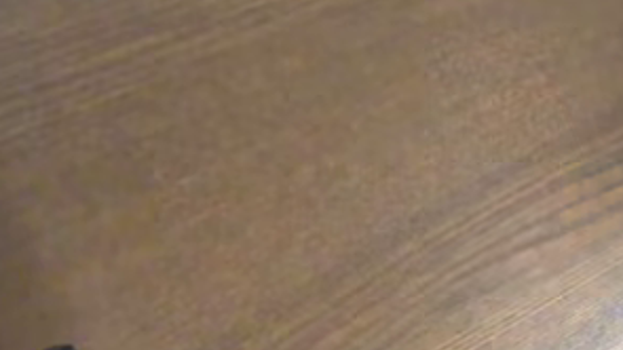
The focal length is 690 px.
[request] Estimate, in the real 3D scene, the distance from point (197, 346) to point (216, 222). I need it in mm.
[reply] About 56 mm apart.
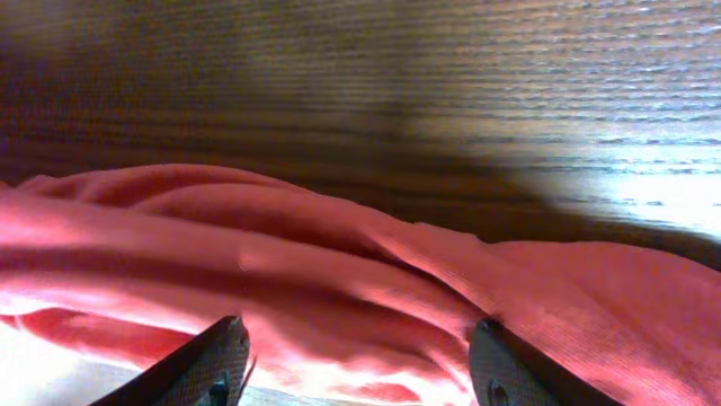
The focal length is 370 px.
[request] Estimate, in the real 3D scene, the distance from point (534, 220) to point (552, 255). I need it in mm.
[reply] About 14 mm apart.
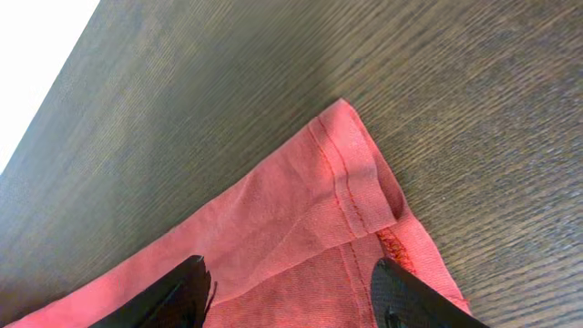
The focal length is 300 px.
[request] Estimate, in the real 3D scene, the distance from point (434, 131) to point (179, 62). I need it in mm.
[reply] About 173 mm apart.
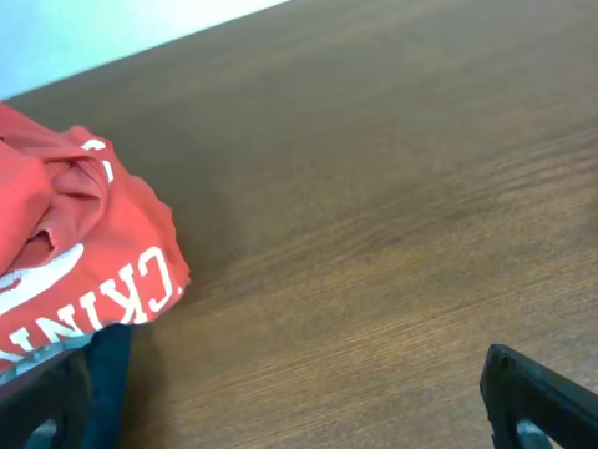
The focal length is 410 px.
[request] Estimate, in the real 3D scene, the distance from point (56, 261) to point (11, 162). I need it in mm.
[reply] About 66 mm apart.
